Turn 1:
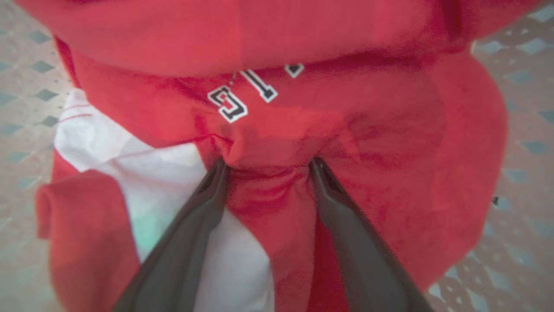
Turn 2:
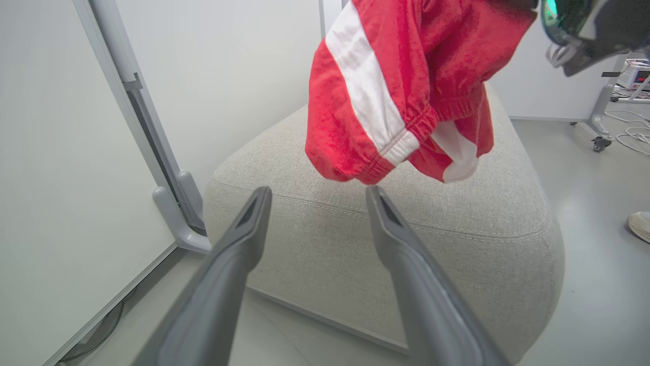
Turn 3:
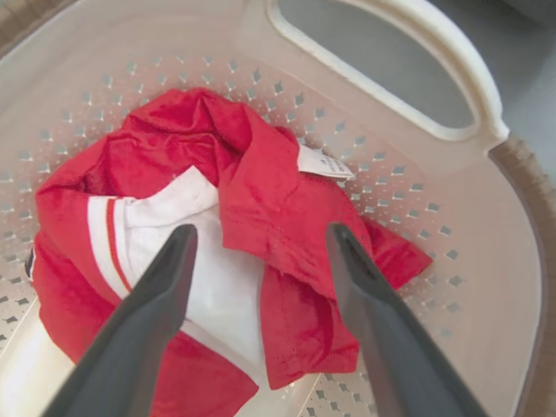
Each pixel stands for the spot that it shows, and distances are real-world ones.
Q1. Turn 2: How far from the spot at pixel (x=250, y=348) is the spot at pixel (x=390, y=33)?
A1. 606 millimetres.

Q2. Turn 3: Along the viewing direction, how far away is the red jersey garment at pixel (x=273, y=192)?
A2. 171 millimetres.

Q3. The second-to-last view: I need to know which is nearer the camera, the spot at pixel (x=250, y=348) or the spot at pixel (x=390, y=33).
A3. The spot at pixel (x=390, y=33).

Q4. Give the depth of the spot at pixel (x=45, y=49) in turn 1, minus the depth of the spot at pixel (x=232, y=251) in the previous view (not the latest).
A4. 23 millimetres.

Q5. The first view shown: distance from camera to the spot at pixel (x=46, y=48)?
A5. 98 millimetres.

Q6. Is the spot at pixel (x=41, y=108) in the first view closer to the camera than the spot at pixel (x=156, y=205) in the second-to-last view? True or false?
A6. True.

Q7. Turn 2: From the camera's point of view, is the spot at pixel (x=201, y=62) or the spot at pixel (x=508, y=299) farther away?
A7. The spot at pixel (x=201, y=62).

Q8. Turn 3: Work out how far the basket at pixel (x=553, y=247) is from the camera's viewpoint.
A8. 122 millimetres.

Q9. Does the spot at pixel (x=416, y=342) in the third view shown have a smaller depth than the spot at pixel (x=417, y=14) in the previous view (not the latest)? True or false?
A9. True.

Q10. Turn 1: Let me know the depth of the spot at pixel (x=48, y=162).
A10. 108 millimetres.

